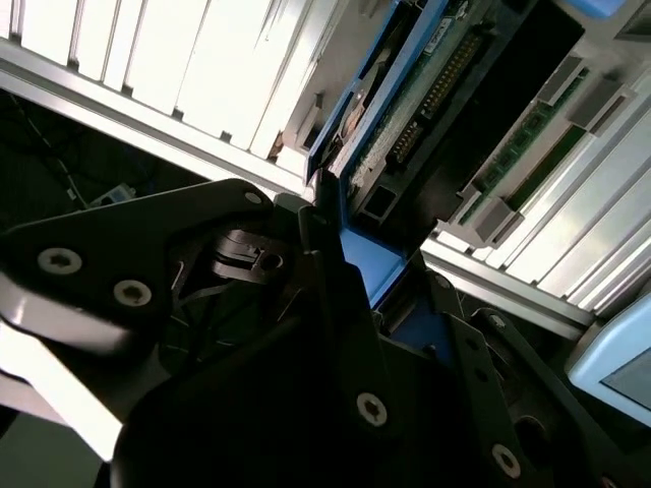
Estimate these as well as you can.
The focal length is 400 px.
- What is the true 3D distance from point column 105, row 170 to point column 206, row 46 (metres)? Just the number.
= 1.092
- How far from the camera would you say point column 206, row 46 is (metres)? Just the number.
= 0.287
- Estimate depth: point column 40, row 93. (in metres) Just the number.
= 0.300
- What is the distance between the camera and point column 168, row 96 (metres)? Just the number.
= 0.305
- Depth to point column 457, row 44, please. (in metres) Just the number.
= 0.112
